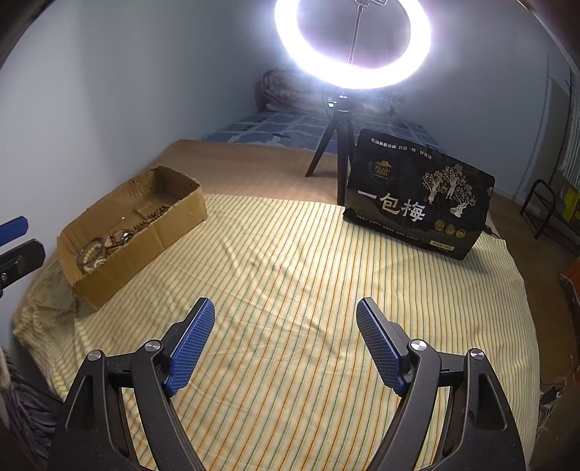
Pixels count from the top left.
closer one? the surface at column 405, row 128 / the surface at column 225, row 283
It's the surface at column 225, row 283.

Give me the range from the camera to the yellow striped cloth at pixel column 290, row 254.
309 mm.

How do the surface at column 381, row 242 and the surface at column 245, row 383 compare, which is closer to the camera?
Pretty sure it's the surface at column 245, row 383.

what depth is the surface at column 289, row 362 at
Maybe 202 mm.

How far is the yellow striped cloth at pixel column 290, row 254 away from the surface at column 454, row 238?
I get 258 mm.

